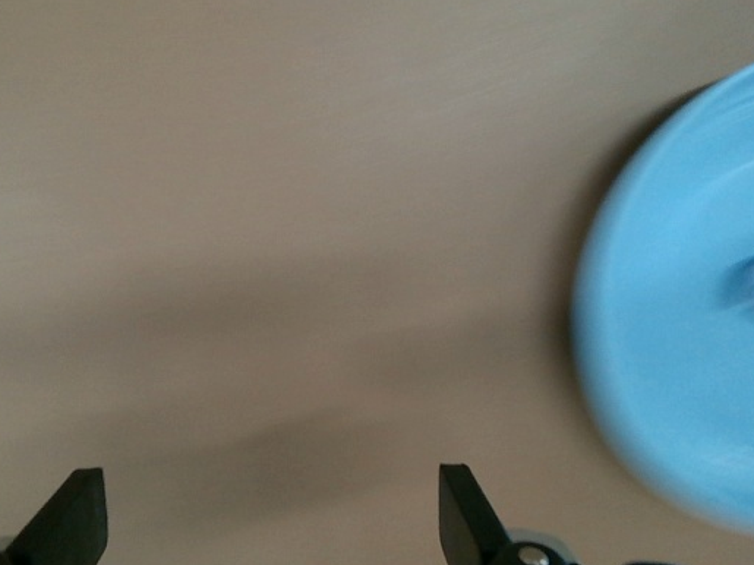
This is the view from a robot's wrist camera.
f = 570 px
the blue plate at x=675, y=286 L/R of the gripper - right
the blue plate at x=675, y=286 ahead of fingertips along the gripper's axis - 8 cm
